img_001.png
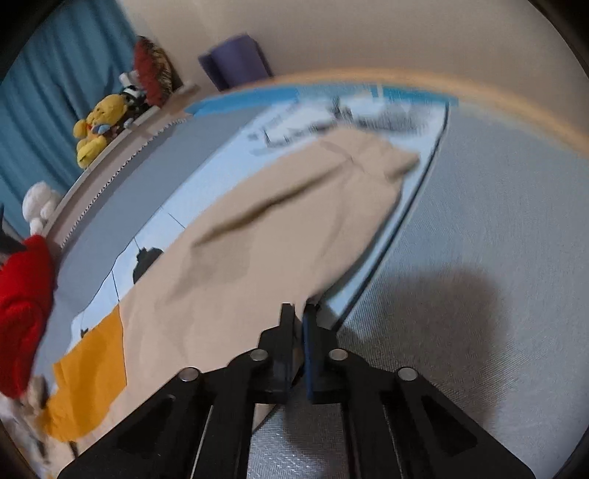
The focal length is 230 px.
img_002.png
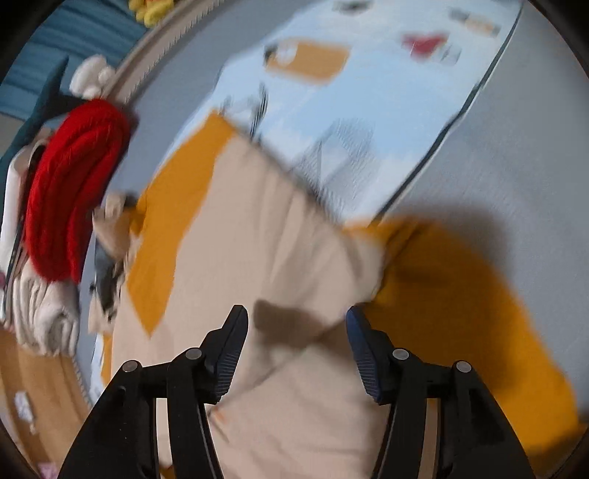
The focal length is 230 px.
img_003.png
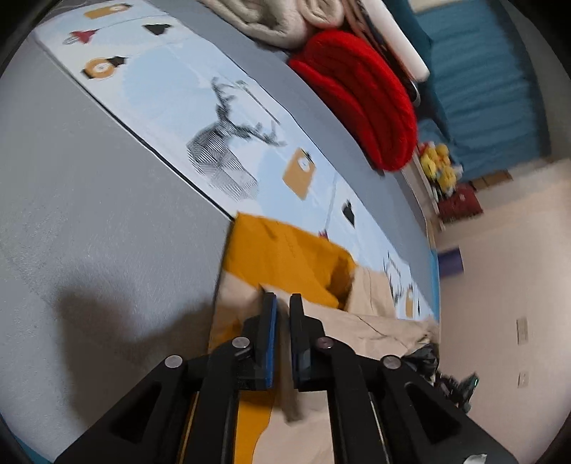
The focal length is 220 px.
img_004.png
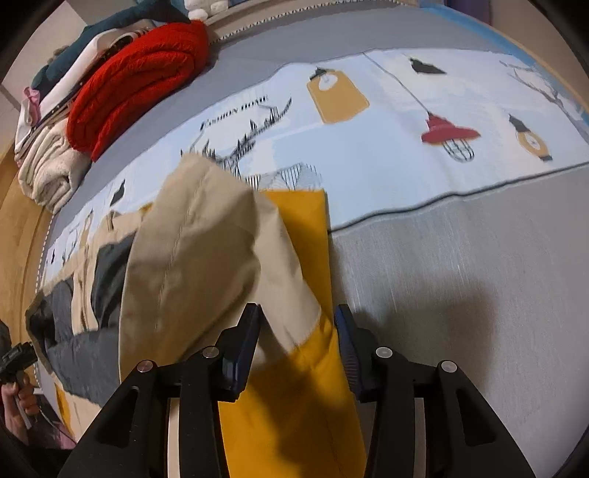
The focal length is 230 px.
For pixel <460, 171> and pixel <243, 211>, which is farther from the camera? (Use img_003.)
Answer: Pixel <460, 171>.
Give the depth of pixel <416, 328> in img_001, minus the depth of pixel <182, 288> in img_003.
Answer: -9.1 cm.
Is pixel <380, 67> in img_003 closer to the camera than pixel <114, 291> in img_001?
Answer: No.
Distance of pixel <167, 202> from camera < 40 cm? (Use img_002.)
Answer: Yes.
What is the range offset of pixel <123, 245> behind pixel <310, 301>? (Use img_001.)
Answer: 15.7 cm.
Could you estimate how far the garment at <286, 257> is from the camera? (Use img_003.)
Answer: 26.1 cm.
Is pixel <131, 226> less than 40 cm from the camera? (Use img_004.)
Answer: Yes.
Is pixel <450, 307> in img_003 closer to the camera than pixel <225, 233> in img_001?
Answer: No.
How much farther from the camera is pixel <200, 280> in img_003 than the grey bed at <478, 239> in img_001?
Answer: 9.7 cm.
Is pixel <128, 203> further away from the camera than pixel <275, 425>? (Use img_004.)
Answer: Yes.
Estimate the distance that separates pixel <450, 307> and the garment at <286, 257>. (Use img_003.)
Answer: 156.6 cm.
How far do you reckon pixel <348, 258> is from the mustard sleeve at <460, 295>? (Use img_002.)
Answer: 6.8 cm.
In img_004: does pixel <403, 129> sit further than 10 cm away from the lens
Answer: Yes.
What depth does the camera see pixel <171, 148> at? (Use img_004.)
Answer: 32.0 cm.
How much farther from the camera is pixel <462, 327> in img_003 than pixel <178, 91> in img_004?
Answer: 57.6 cm.
